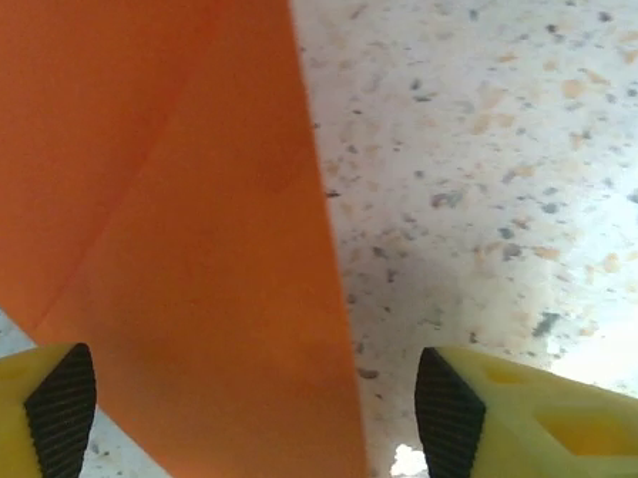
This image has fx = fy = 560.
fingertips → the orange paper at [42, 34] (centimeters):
8.2
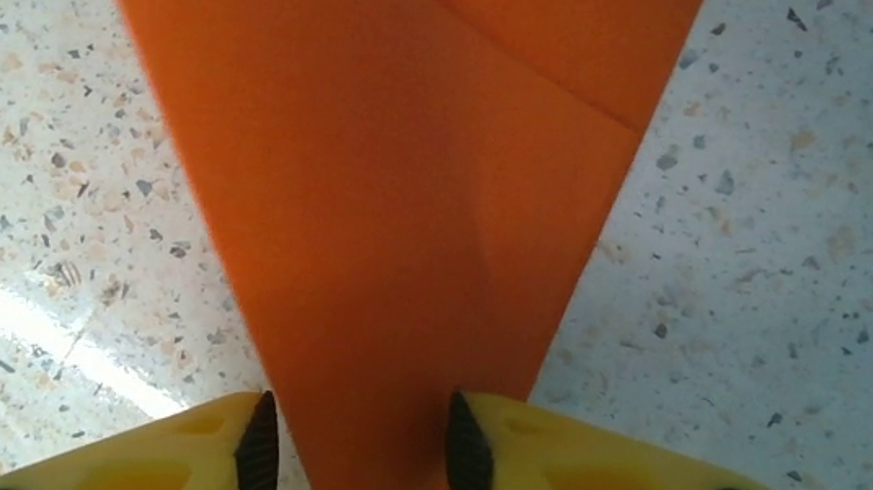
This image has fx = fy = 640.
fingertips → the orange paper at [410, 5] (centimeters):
6.6
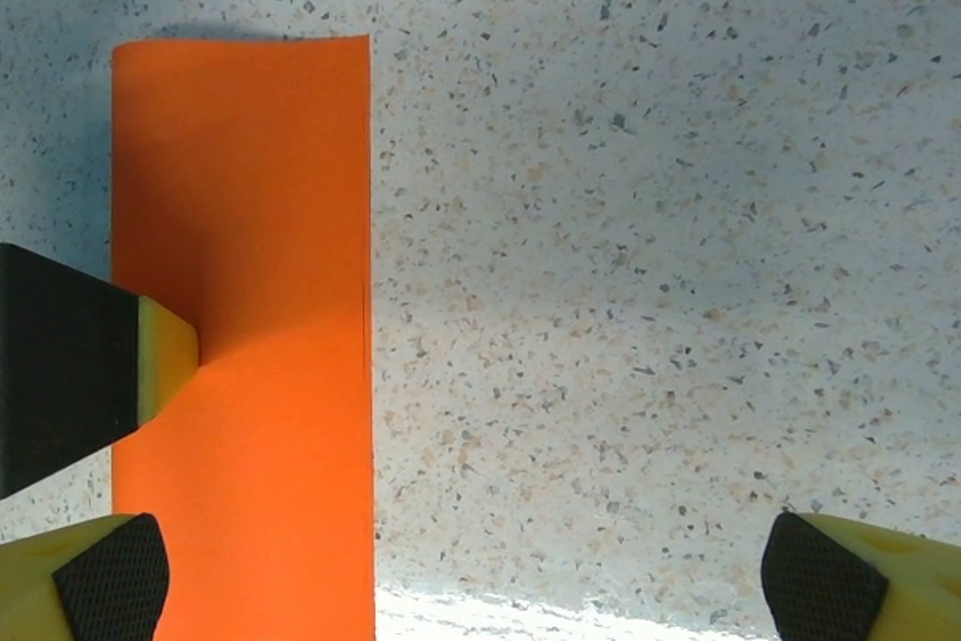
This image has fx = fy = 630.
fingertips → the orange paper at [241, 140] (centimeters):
17.0
